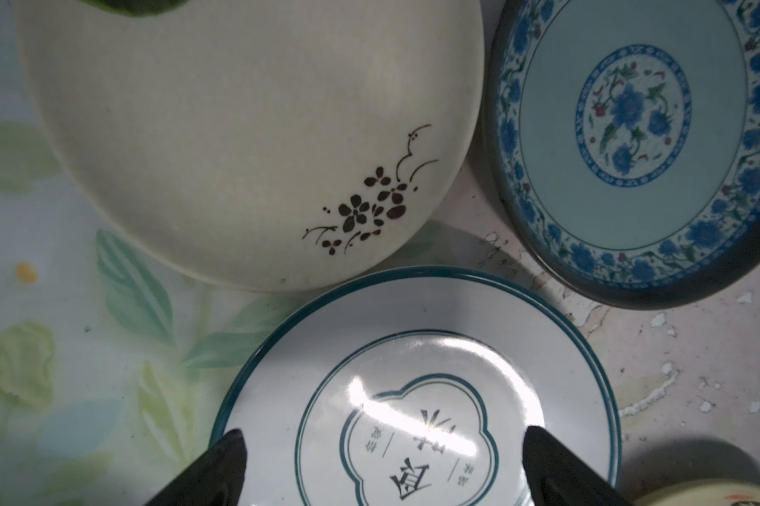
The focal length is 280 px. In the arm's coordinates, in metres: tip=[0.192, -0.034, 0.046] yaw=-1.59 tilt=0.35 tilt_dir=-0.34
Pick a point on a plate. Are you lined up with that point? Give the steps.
Plate: at (384, 403)
Going straight down, the gripper lands at: (376, 376)
Gap right in the picture ≈ 0.003 m
Gap up in the picture ≈ -0.013 m
Picture right, in the arm's axes = (cos(yaw), sin(yaw)) = (cos(-1.59), sin(-1.59)) = (-0.019, -1.000)
Picture up, in the arm's axes = (-sin(yaw), cos(yaw)) = (1.000, -0.019)
Move = gap right × picture right + gap up × picture up = 0.003 × (-0.019, -1.000) + (-0.013) × (1.000, -0.019) = (-0.013, -0.003) m
Target = tip + move = (0.192, -0.034) + (-0.013, -0.003) = (0.179, -0.037) m
Distance to move = √((-0.013)² + (-0.003)²) = 0.013 m
Lined up (within 0.02 m)? 0.013 < 0.02, so yes
